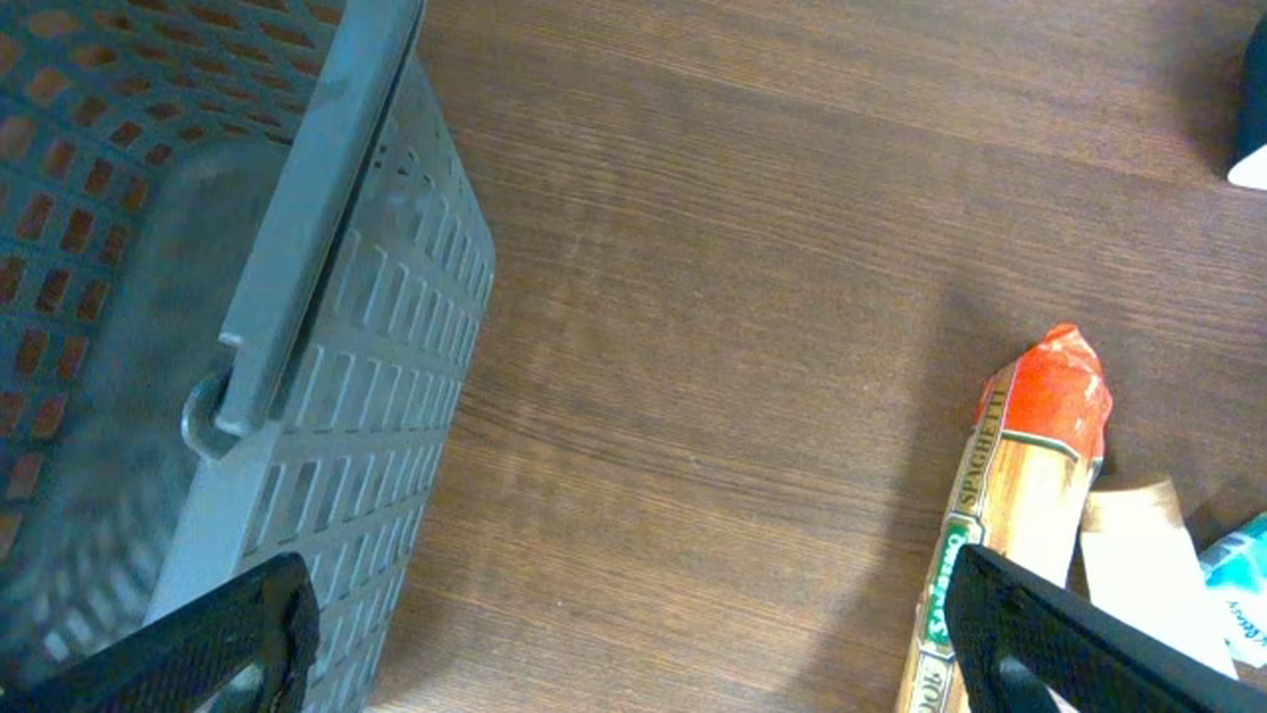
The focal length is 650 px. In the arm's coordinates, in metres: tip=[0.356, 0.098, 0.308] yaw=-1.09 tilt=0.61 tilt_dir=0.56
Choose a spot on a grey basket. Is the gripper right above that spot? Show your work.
Grey basket: pixel (280, 383)
Spot straight below the gripper: (661, 488)
Error right in the image ~ -0.086 m
Error up in the image ~ 0.035 m
Image right, in the arm's axes = (cos(yaw), sin(yaw)) = (cos(-1.09), sin(-1.09)) = (0.462, -0.887)
Image up, in the arm's axes = (-sin(yaw), cos(yaw)) = (0.887, 0.462)
Move = error right * image right + error up * image up = -0.086 * (0.462, -0.887) + 0.035 * (0.887, 0.462) = (-0.009, 0.092) m
Target = tip + move = (0.356, 0.098) + (-0.009, 0.092) = (0.347, 0.190) m
Length of the move = sqrt((-0.009)**2 + 0.092**2) = 0.092 m
Lined up (within 0.02 m)? 0.092 >= 0.02, so no
